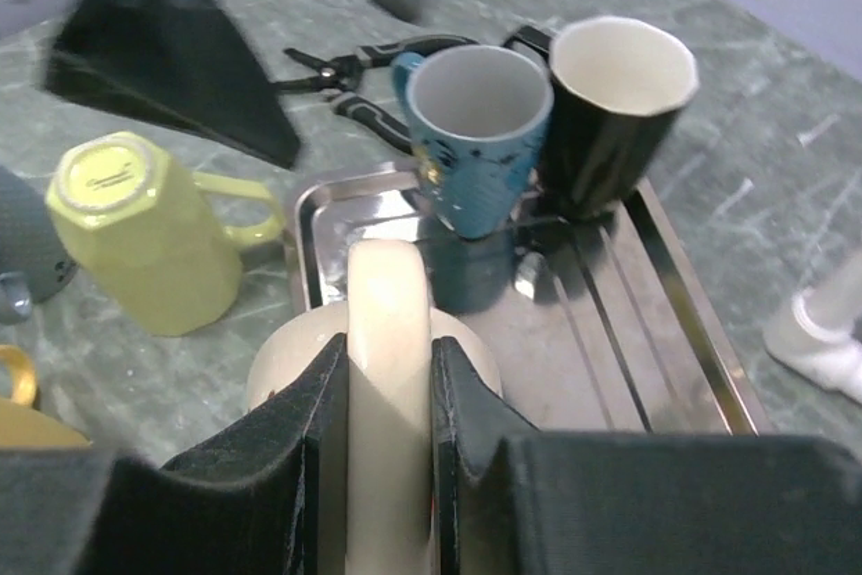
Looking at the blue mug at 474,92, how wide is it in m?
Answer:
0.078 m.
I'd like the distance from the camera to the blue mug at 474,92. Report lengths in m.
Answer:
0.373 m.
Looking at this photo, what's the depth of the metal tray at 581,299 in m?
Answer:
0.393 m.
